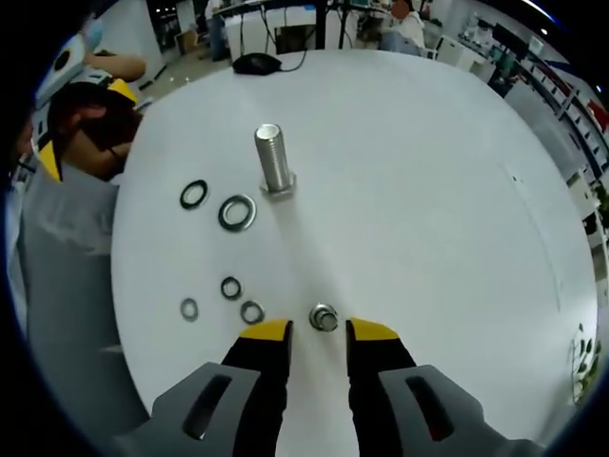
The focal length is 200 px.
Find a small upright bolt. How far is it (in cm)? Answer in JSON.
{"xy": [324, 317], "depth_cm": 13.8}
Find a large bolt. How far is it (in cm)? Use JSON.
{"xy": [273, 160], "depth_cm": 13.5}
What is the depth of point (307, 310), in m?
0.140
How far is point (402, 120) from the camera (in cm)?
22.7
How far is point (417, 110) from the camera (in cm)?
24.2
